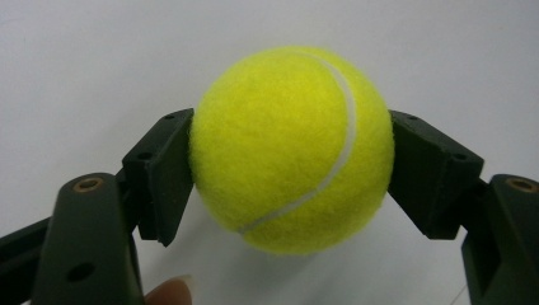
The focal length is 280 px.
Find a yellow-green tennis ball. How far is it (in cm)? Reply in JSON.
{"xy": [293, 135], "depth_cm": 7.7}
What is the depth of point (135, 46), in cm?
14.6
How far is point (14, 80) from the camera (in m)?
0.14
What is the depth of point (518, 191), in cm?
6.9
